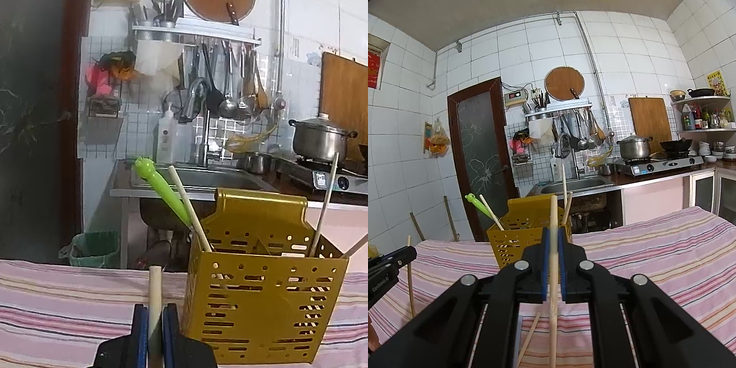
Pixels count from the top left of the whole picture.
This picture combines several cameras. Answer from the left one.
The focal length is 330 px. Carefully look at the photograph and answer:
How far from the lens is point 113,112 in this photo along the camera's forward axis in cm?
138.3

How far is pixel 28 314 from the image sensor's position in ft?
1.087

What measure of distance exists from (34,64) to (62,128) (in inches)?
14.25

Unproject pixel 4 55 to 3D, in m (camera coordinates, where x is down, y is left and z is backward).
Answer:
(-0.674, 0.857, -1.357)

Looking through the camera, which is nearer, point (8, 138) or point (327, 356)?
point (327, 356)

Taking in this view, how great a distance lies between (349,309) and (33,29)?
1646 millimetres

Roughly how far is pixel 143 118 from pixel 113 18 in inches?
20.32

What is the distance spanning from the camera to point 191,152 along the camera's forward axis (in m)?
1.512

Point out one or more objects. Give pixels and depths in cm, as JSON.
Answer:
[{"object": "green utensil", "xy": [163, 189], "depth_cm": 30.8}, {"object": "yellow perforated utensil holder", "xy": [263, 300], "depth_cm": 28.7}, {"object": "dark door", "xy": [28, 120], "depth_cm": 145.1}]

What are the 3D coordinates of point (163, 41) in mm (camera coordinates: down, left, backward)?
(-622, 76, -1330)

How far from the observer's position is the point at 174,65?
1.373 metres

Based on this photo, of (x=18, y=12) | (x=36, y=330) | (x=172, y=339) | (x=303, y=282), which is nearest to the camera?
(x=172, y=339)

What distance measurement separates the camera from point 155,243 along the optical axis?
1.347 metres

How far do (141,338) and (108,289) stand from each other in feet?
1.149

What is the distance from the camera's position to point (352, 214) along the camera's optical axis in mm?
1204

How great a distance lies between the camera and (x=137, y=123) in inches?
59.52

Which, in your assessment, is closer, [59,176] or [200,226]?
[200,226]

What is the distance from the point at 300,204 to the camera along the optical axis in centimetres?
35.2
